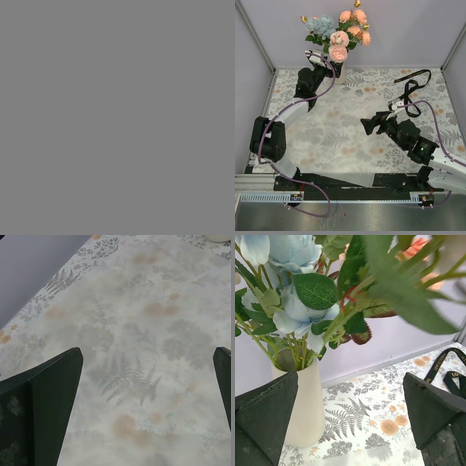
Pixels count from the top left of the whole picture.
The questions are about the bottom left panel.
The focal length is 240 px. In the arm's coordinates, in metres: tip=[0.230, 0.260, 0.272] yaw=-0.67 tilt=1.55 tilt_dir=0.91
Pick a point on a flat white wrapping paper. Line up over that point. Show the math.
Flat white wrapping paper: pixel (158, 321)
Going straight down, the gripper lands at: (208, 441)
Gap right in the image ≈ -0.064 m
Gap up in the image ≈ 0.229 m
Image right, in the arm's axes = (cos(yaw), sin(yaw)) = (cos(-0.67), sin(-0.67)) = (0.784, -0.621)
Image up, in the arm's axes = (-sin(yaw), cos(yaw)) = (0.621, 0.784)
Move = gap right * image right + gap up * image up = -0.064 * (0.784, -0.621) + 0.229 * (0.621, 0.784) = (0.092, 0.219) m
Target = tip + move = (0.230, 0.260) + (0.092, 0.219) = (0.322, 0.479) m
Distance to move = sqrt(0.092^2 + 0.219^2) = 0.238 m
Lined up before the move (within 0.02 m)? 0.238 >= 0.02, so no
